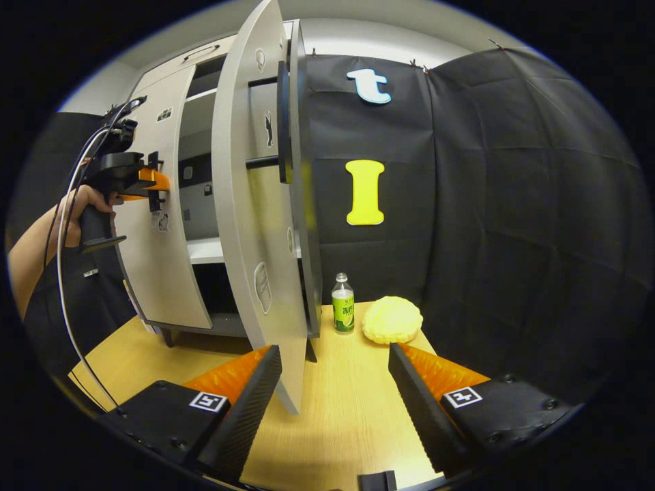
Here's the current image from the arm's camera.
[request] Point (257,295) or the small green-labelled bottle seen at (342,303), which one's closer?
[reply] Point (257,295)
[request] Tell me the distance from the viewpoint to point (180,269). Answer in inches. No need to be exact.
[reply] 15 in
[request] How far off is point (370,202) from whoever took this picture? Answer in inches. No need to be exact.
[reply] 29 in
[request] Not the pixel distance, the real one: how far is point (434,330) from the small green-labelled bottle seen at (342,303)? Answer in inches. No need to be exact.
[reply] 25 in
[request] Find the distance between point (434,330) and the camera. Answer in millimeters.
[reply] 858 mm
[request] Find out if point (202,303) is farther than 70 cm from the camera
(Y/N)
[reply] N
